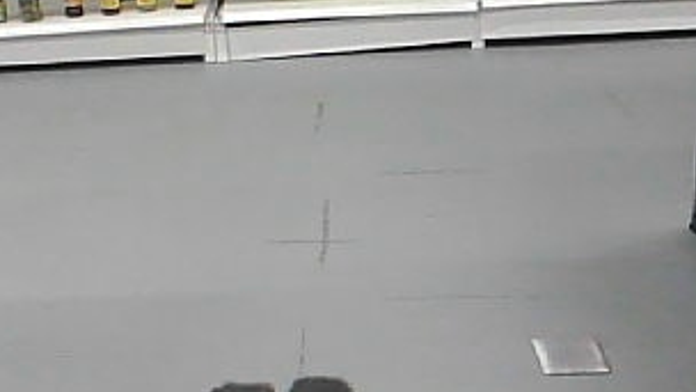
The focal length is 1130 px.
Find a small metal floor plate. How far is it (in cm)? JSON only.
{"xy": [562, 354], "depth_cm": 198.2}
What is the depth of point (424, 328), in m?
2.101
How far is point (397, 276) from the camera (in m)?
2.310
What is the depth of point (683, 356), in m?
1.954
